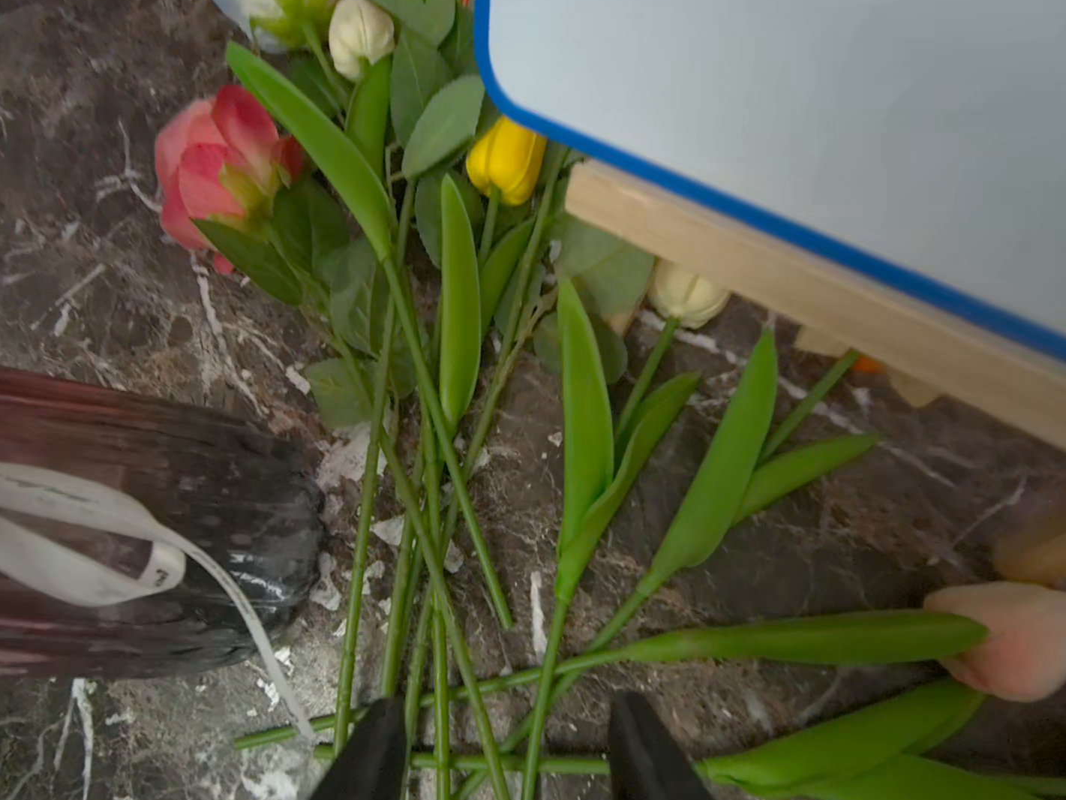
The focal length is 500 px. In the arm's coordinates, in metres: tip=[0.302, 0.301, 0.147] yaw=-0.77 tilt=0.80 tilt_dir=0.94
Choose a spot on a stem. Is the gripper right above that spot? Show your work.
Stem: pixel (670, 324)
Where the gripper would land: (541, 674)
Gap right in the picture ≈ 0.063 m
Gap up in the picture ≈ 0.140 m
Picture right, in the arm's axes = (cos(yaw), sin(yaw)) = (cos(-0.77), sin(-0.77)) = (0.718, -0.696)
Picture up, in the arm's axes = (-sin(yaw), cos(yaw)) = (0.696, 0.718)
Move = gap right × picture right + gap up × picture up = 0.063 × (0.718, -0.696) + 0.140 × (0.696, 0.718) = (0.143, 0.057) m
Goal = tip + move = (0.302, 0.301) + (0.143, 0.057) = (0.445, 0.358) m
Length of the move = √(0.143² + 0.057²) = 0.154 m
Lined up (within 0.02 m)? 0.154 ≥ 0.02, so no
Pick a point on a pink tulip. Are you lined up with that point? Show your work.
Pink tulip: pixel (1030, 653)
Where the gripper would land: (541, 674)
Gap right in the picture ≈ 0.164 m
Gap up in the picture ≈ 0.010 m
Picture right, in the arm's axes = (cos(yaw), sin(yaw)) = (cos(-0.77), sin(-0.77)) = (0.718, -0.696)
Picture up, in the arm's axes = (-sin(yaw), cos(yaw)) = (0.696, 0.718)
Move = gap right × picture right + gap up × picture up = 0.164 × (0.718, -0.696) + 0.010 × (0.696, 0.718) = (0.125, -0.107) m
Goal = tip + move = (0.302, 0.301) + (0.125, -0.107) = (0.427, 0.194) m
Length of the move = √(0.125² + (-0.107)²) = 0.165 m
Lined up (within 0.02 m)? 0.165 ≥ 0.02, so no
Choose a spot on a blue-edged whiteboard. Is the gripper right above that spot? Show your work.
Blue-edged whiteboard: pixel (980, 143)
Where the gripper would land: (541, 674)
Gap right in the picture ≈ 0.114 m
Gap up in the picture ≈ 0.118 m
Picture right, in the arm's axes = (cos(yaw), sin(yaw)) = (cos(-0.77), sin(-0.77)) = (0.718, -0.696)
Picture up, in the arm's axes = (-sin(yaw), cos(yaw)) = (0.696, 0.718)
Move = gap right × picture right + gap up × picture up = 0.114 × (0.718, -0.696) + 0.118 × (0.696, 0.718) = (0.164, 0.005) m
Goal = tip + move = (0.302, 0.301) + (0.164, 0.005) = (0.466, 0.306) m
Length of the move = √(0.164² + 0.005²) = 0.164 m
Lined up (within 0.02 m)? 0.164 ≥ 0.02, so no
